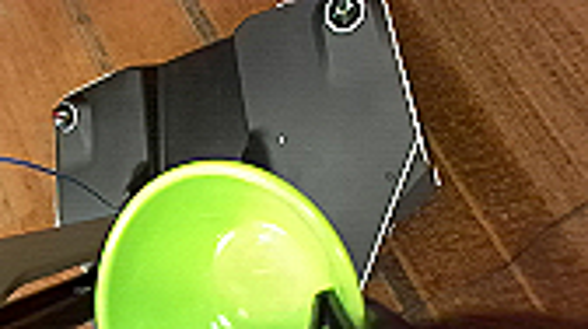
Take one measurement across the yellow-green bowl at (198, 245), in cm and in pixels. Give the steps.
Physical span ≈ 10.5 cm
Edges: (106, 245), (341, 245)
Span in pixels = 341 − 106 = 235 px
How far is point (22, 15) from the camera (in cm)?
102.9
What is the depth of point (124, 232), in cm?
14.0
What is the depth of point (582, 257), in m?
0.59
